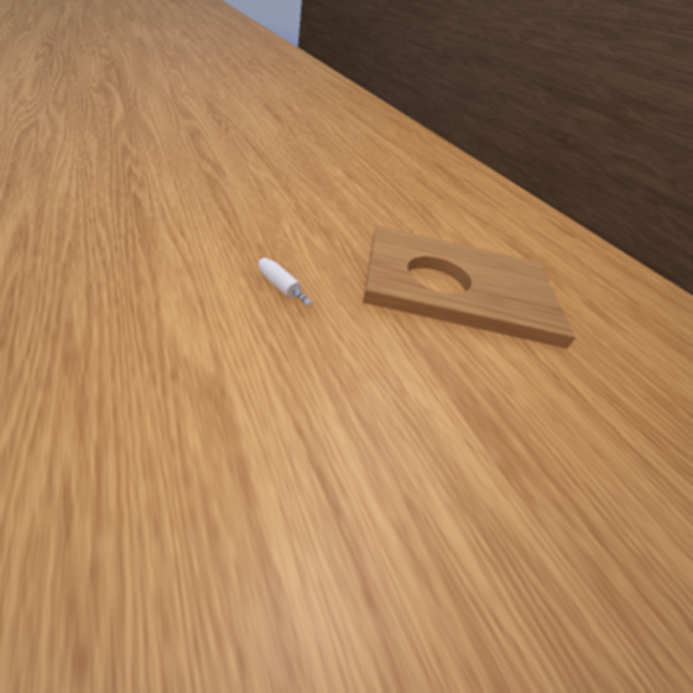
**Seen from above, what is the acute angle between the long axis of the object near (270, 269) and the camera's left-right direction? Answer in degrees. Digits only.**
48

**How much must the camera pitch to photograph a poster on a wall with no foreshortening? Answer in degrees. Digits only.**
42

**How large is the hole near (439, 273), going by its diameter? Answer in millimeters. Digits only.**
39

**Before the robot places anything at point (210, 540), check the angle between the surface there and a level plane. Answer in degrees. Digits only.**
0

